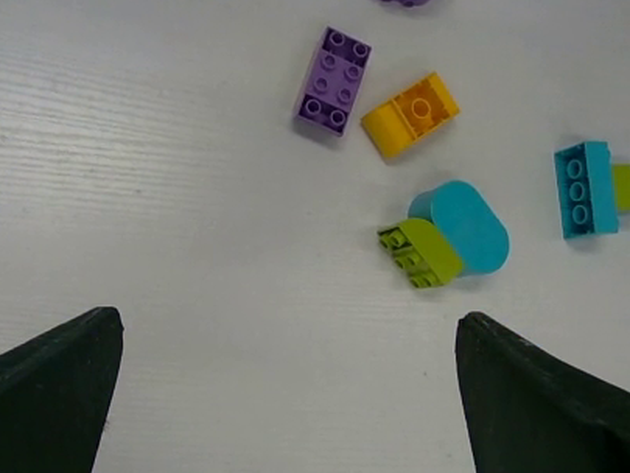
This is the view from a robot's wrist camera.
Carrying the cyan lego at column 456, row 206 to the lime green brick at column 626, row 189 means a horizontal move to the right in the frame.
On the horizontal axis of the image, the gripper is positioned relative to the lime green lego at column 414, row 243 on the left.
